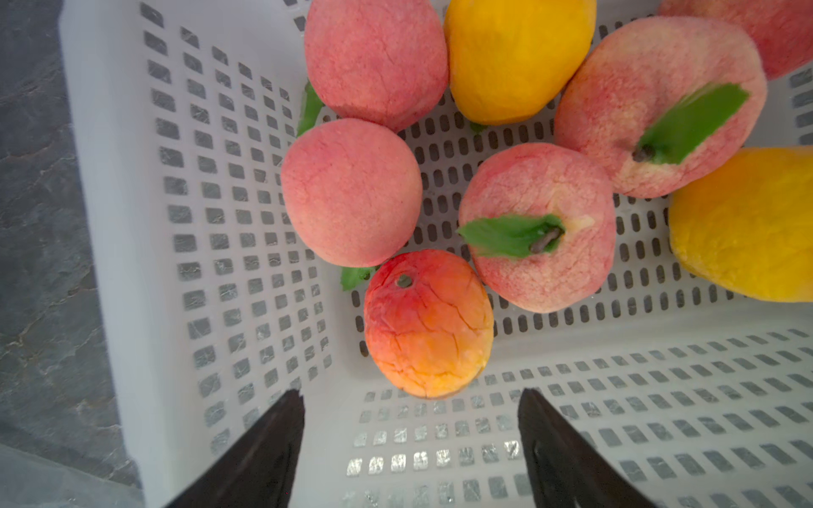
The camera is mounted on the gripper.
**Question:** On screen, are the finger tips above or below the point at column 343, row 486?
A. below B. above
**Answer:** B

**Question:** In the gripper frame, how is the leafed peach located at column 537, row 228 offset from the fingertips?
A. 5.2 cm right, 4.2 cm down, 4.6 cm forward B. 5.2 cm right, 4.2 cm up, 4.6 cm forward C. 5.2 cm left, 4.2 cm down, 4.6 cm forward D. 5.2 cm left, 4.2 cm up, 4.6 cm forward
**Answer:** B

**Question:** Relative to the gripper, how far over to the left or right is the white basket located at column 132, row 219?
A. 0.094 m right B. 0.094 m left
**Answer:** B

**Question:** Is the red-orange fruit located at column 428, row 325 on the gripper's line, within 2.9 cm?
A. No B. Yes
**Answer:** B

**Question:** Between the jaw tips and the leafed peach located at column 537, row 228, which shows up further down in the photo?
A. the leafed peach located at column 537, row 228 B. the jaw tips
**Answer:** B

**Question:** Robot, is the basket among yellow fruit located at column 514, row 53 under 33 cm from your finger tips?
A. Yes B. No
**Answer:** A

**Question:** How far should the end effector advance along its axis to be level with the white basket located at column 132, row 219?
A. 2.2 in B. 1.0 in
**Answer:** B

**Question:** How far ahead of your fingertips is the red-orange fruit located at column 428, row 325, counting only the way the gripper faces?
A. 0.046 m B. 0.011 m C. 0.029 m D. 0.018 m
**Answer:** C

